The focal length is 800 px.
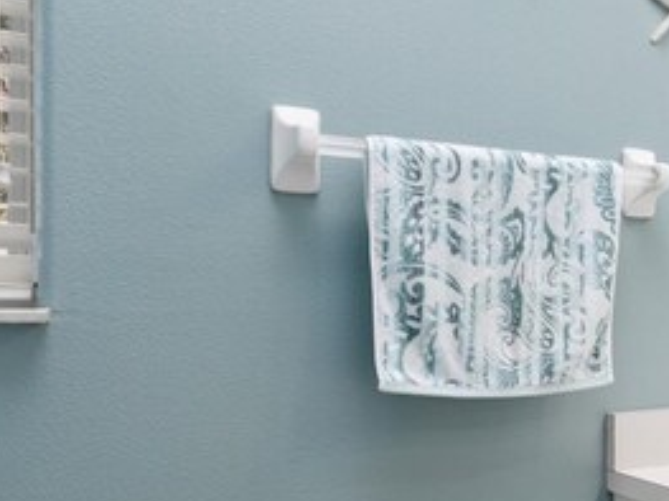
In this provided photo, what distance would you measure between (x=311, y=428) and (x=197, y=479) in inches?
6.2

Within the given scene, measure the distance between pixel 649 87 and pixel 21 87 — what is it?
3.08 ft

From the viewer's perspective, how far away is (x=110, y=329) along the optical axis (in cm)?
108

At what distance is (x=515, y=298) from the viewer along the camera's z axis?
113 centimetres

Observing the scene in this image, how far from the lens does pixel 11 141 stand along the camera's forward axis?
3.62ft

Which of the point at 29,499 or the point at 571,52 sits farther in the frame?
the point at 571,52

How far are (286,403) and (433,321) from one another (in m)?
0.23

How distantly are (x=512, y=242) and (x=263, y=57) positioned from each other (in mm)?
425

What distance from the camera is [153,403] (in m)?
1.09

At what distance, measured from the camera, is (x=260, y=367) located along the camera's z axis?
1.12 metres

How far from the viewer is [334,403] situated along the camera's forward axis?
1.15m

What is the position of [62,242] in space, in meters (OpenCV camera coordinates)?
(-0.32, -0.01, 1.07)

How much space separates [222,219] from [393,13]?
1.28 ft

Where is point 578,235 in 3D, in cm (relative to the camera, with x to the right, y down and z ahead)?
(37, -2, 116)

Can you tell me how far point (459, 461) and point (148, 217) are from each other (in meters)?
0.55

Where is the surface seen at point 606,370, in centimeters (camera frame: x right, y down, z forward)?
(41, 18, 117)

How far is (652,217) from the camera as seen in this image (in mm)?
1299

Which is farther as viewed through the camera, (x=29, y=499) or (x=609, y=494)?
(x=609, y=494)

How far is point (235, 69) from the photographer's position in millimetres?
1136

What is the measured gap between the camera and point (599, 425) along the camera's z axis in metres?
1.26
